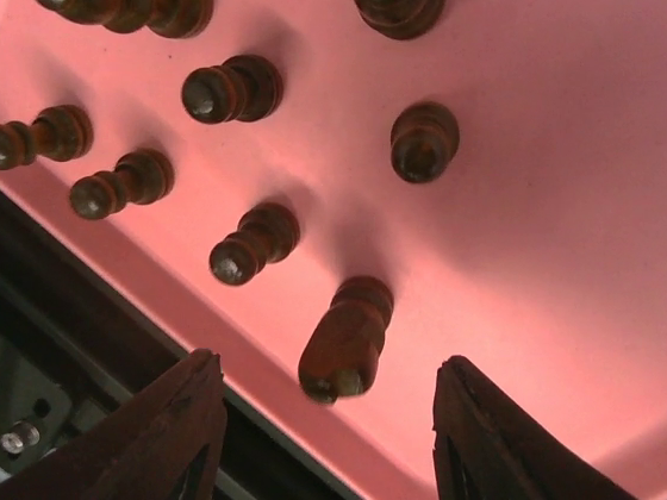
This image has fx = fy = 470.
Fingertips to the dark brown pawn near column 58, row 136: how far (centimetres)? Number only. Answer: 9.7
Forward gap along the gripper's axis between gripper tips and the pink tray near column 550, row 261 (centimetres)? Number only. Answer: 2.5
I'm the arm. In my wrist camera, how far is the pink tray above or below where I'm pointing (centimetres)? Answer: 1.3 up
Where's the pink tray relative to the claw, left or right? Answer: right
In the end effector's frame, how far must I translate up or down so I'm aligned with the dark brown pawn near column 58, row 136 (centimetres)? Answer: 3.6 up
